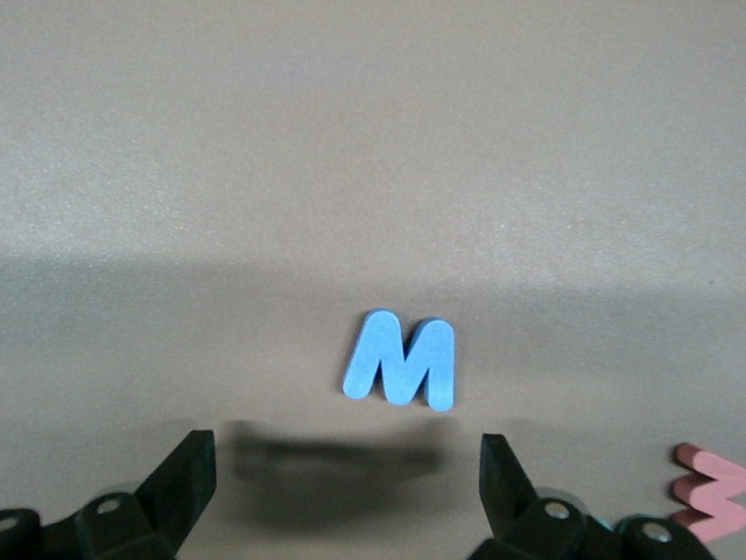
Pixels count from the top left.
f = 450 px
Input: Give the lateral move that would center the gripper on the blue letter.
Output: Best guess: 3cm right.
